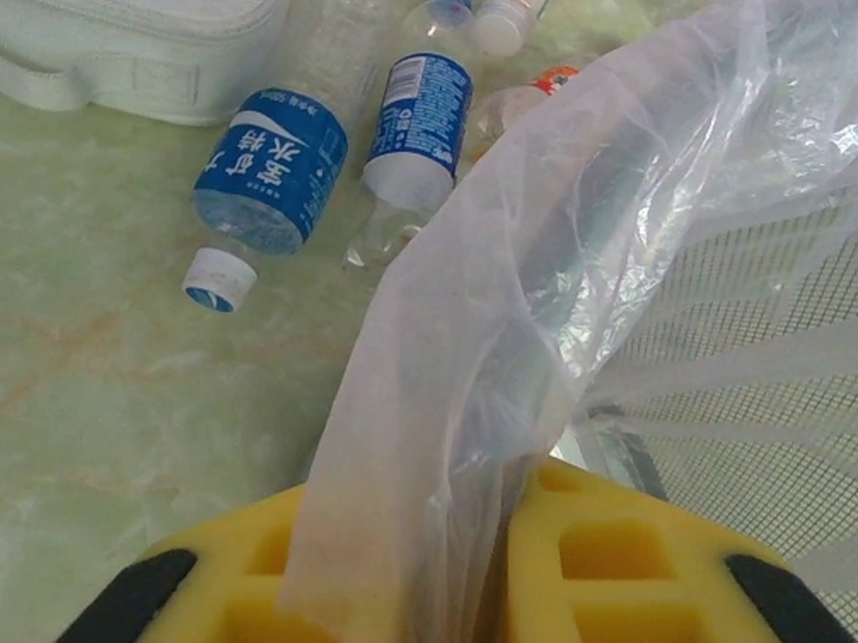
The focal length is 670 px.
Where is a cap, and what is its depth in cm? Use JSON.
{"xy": [219, 280], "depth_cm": 31.8}
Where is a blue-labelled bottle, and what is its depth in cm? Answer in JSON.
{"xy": [268, 178], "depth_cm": 33.0}
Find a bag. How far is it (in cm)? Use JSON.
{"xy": [829, 348], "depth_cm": 18.9}
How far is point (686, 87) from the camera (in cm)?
10.4
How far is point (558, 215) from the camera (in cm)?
9.0
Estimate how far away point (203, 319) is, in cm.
34.9
